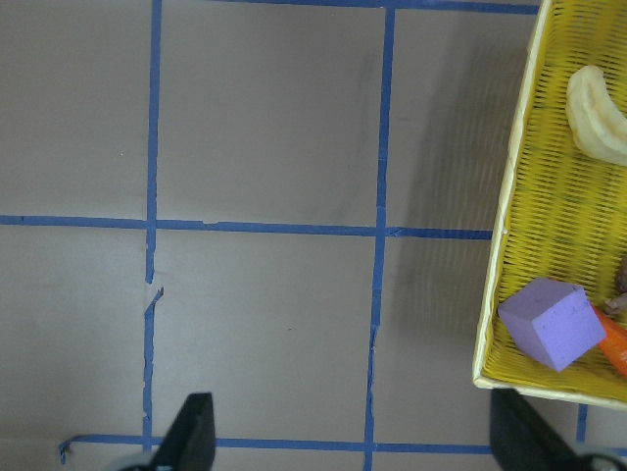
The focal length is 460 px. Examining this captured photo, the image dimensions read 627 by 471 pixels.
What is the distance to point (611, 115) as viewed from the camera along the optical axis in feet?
1.433

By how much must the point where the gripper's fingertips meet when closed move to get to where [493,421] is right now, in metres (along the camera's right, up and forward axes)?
(0.044, -0.001, -0.017)

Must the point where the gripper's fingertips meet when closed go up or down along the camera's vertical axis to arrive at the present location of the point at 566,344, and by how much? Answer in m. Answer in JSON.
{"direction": "down", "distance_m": 0.042}

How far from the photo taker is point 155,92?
0.474m

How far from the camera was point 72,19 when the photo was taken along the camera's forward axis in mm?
468

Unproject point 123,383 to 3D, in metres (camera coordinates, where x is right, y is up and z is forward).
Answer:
(-0.209, -0.160, 0.497)

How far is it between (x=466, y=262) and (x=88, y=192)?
41.1 cm

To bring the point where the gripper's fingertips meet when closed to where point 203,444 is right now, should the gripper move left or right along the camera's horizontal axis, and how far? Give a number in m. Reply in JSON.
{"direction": "left", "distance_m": 0.045}

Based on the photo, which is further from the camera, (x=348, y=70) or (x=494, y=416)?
(x=348, y=70)

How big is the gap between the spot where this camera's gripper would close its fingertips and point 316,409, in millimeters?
365

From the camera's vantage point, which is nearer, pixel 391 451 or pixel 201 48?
pixel 201 48

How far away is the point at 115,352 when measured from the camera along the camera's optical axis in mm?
495

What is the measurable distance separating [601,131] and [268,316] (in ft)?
1.238

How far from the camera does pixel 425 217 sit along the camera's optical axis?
0.487 m

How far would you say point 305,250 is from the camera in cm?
48.8

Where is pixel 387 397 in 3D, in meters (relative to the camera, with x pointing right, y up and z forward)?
(0.080, -0.177, 0.501)

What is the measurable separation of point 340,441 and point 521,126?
0.375 metres

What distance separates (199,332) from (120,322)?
8.6cm

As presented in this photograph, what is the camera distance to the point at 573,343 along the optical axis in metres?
0.421

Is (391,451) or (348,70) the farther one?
(391,451)

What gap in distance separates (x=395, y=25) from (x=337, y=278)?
271mm

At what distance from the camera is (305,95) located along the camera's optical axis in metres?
0.476

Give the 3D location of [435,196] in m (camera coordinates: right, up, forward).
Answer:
(0.129, 0.043, 0.486)

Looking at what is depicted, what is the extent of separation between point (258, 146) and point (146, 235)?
15.2 centimetres

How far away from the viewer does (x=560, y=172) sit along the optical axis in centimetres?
47.9
